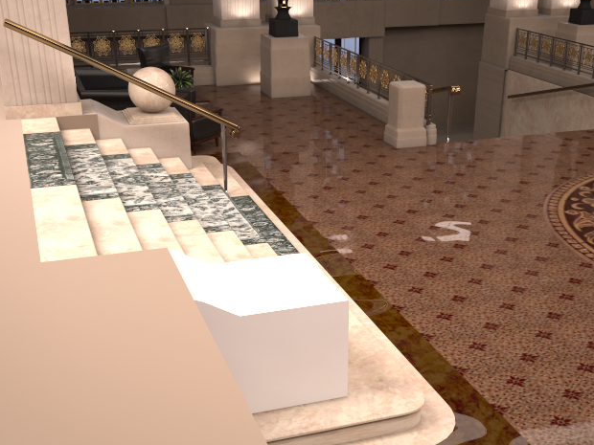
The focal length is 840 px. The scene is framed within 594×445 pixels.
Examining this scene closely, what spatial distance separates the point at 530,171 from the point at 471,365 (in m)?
5.11

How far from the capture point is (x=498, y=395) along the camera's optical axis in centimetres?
546

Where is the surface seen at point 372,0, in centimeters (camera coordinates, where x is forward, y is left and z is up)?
(2308, -201, 583)

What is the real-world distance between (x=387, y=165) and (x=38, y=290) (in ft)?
21.6

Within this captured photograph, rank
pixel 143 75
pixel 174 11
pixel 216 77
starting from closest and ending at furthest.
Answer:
pixel 143 75, pixel 216 77, pixel 174 11

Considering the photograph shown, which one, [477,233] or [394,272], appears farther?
[477,233]

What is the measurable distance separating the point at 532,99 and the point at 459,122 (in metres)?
9.19

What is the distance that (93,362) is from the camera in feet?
13.1

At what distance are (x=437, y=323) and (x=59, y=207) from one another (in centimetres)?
294

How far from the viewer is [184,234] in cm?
673

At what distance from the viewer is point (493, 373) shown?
18.8 ft

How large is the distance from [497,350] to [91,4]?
18.2 meters

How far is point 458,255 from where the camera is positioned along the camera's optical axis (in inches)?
308

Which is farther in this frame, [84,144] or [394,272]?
[84,144]

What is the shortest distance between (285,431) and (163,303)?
3.43 feet

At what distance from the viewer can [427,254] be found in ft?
25.8

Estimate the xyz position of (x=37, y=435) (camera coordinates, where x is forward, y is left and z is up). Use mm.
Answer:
(3408, 1055, -869)

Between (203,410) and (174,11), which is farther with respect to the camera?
(174,11)

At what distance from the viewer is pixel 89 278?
494cm

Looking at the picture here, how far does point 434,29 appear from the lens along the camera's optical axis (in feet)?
80.4

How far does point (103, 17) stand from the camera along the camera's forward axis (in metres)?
21.2

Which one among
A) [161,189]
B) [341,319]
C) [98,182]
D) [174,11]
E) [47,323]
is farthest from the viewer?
[174,11]

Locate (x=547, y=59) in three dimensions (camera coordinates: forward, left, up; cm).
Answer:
(1753, -513, 331)
